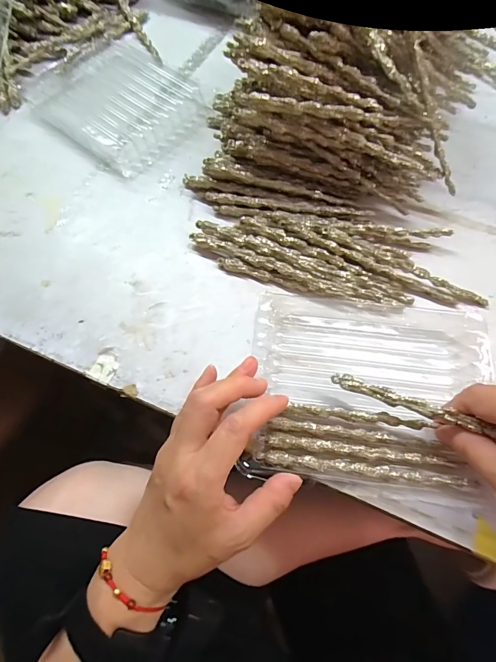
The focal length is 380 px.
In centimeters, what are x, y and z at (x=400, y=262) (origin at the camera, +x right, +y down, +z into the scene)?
(13.5, -6.1, 33.3)

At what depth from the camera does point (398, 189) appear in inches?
13.61

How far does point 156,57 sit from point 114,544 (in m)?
0.539

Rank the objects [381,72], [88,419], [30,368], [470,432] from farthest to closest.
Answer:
[88,419] → [30,368] → [381,72] → [470,432]

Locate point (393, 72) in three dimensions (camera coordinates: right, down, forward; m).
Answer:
(0.115, -0.204, 0.296)

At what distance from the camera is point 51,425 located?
0.665 meters

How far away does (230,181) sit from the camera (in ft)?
1.200

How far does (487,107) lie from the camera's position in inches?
16.88

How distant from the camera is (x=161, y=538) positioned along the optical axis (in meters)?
0.240

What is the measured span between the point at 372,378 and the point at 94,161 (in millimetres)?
361

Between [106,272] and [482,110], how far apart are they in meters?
0.452

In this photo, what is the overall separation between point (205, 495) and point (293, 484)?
5.9 centimetres

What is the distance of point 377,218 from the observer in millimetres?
364

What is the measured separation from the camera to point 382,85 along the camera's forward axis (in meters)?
0.304

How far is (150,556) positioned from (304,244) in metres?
0.269

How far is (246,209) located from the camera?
367 mm

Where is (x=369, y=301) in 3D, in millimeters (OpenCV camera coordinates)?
(105, -26, 326)

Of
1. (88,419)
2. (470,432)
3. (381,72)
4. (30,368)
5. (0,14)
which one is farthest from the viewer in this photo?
(88,419)

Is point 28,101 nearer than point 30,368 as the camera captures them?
Yes

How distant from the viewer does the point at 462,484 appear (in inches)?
10.43

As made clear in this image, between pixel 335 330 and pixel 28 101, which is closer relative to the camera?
pixel 335 330

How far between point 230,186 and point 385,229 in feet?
0.502

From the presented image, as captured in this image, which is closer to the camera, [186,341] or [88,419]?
[186,341]
